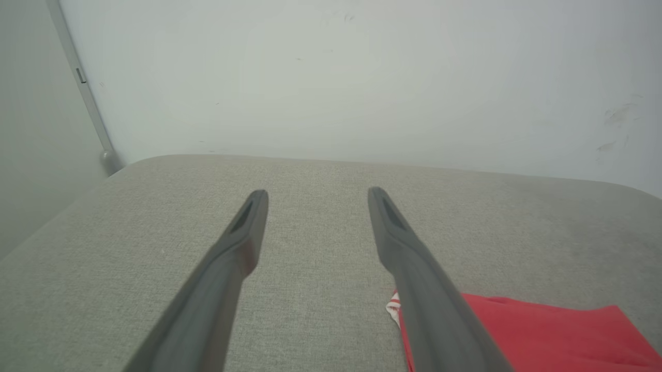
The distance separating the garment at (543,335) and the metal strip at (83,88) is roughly 39.1 inches.
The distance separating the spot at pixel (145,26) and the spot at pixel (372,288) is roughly 28.5 inches.
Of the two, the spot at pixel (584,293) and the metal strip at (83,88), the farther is the metal strip at (83,88).
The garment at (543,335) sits 8.1 inches from the camera.
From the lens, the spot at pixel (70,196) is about 24.7 inches away.
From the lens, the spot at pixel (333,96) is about 24.9 inches away.
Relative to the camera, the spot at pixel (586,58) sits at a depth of 22.0 inches.
